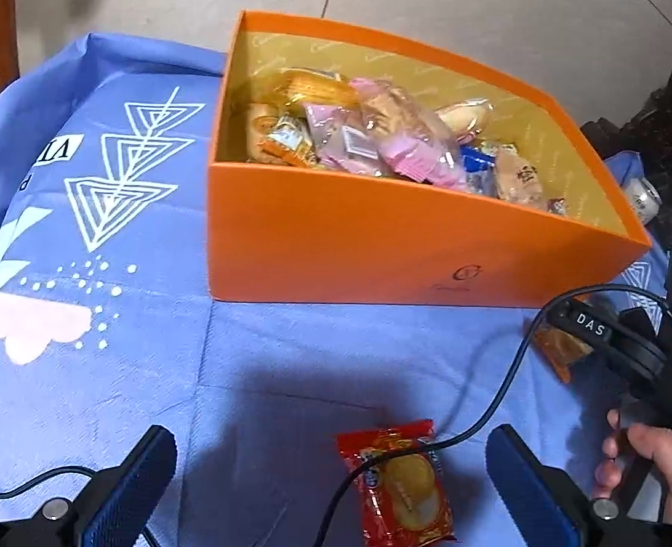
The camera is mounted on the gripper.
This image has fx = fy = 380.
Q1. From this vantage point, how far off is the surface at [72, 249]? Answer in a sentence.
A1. The surface at [72, 249] has a depth from the camera of 0.232 m.

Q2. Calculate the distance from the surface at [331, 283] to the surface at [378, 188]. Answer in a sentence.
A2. The vector from the surface at [331, 283] to the surface at [378, 188] has a length of 0.085 m.

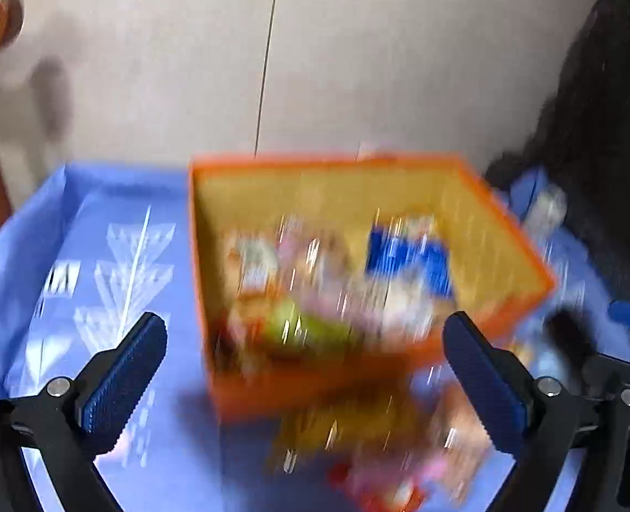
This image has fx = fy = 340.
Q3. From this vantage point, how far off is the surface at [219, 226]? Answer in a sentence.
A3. The surface at [219, 226] has a depth from the camera of 0.372 m.

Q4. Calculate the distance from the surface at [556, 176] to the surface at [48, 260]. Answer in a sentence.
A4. The vector from the surface at [556, 176] to the surface at [48, 260] has a length of 0.826 m.

